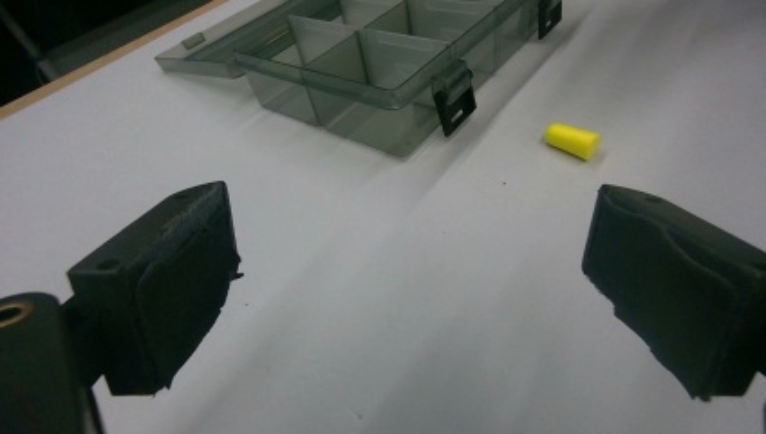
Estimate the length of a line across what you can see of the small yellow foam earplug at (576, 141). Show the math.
Physical size ~ 2.5 cm
Edge pixels: (546, 131), (597, 148)
Size in pixels = sqrt((597 - 546)**2 + (148 - 131)**2) = 54 px
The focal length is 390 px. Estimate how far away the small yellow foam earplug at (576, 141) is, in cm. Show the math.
Distance from the camera = focal length * physical size / size in pixels = 390 * 2.5 / 54 = 18.1 cm
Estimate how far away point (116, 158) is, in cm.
26.0
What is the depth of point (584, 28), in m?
0.271
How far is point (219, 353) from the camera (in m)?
0.150
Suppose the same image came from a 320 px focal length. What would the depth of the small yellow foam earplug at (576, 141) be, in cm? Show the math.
Distance from the camera = focal length * physical size / size in pixels = 320 * 2.5 / 54 = 14.8 cm
